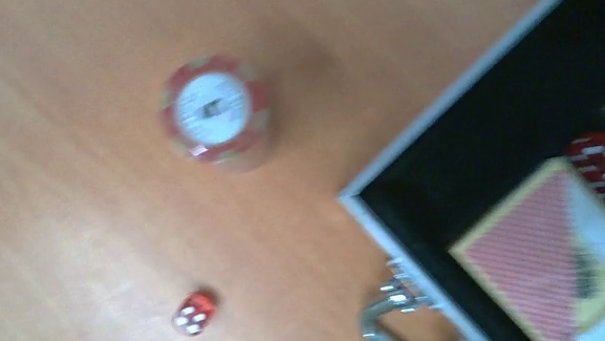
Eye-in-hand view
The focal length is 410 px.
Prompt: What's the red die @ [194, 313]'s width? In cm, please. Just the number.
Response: 1.6

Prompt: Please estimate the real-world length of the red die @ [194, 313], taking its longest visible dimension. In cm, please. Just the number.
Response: 2.5

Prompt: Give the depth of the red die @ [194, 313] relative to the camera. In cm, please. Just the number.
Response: 21.4

